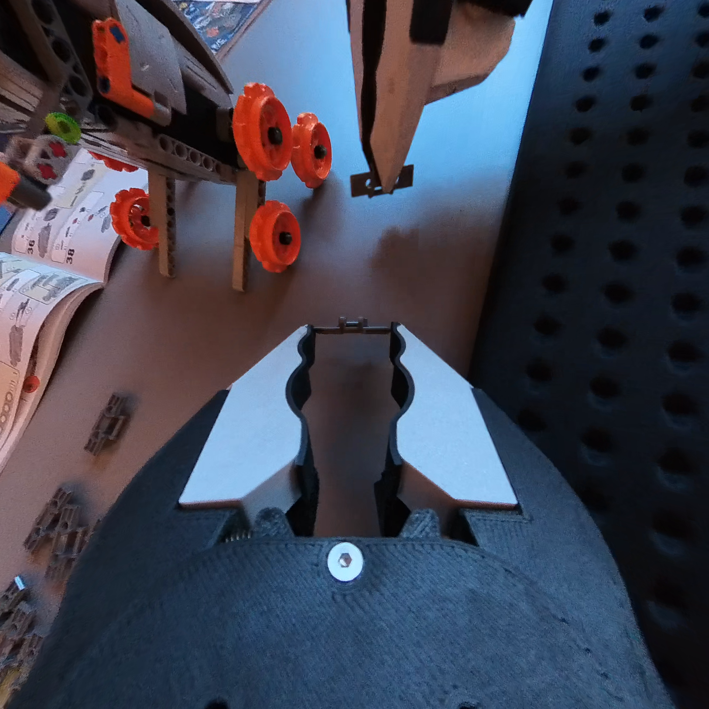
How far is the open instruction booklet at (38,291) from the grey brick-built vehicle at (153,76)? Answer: Straight line: 18.9 cm.
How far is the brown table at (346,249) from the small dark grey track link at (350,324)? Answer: Straight line: 6.8 cm.
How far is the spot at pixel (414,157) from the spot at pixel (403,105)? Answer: Straight line: 7.6 cm.
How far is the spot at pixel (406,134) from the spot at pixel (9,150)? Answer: Straight line: 14.6 cm.
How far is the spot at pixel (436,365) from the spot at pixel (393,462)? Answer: Straight line: 4.4 cm.
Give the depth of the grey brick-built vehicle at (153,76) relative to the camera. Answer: Looks like 11.7 cm.
